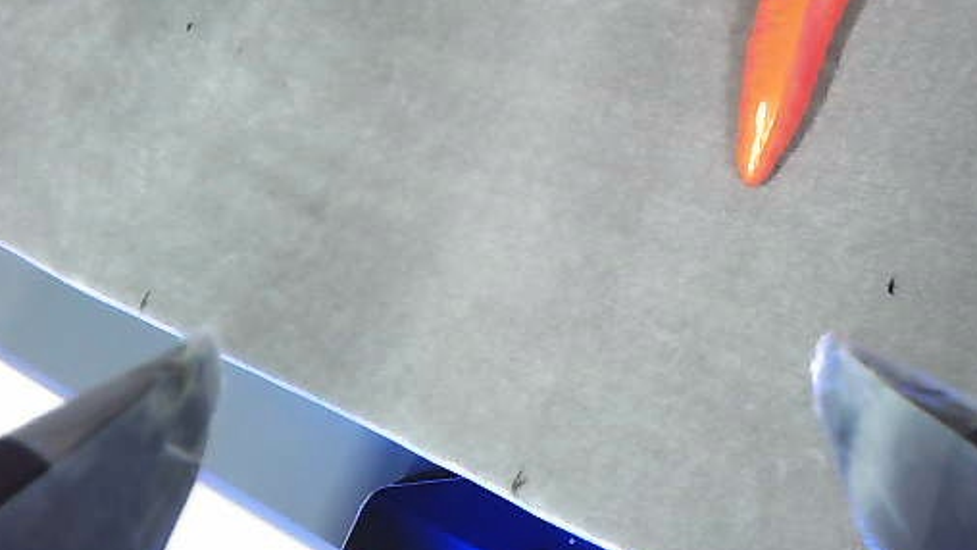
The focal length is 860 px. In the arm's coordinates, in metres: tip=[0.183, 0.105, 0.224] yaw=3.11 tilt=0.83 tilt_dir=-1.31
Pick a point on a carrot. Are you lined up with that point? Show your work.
Carrot: pixel (812, 2)
Where the gripper would land, going straight down: (695, 487)
Error right in the image ~ 0.063 m
Error up in the image ~ 0.178 m
Image right, in the arm's axes = (cos(yaw), sin(yaw)) = (cos(3.11), sin(3.11)) = (-1.000, 0.032)
Image up, in the arm's axes = (-sin(yaw), cos(yaw)) = (-0.032, -1.000)
Move = error right * image right + error up * image up = 0.063 * (-1.000, 0.032) + 0.178 * (-0.032, -1.000) = (-0.069, -0.176) m
Goal = tip + move = (0.183, 0.105) + (-0.069, -0.176) = (0.114, -0.071) m
Distance to move = sqrt((-0.069)**2 + (-0.176)**2) = 0.189 m
Lined up (within 0.02 m)? 0.189 >= 0.02, so no
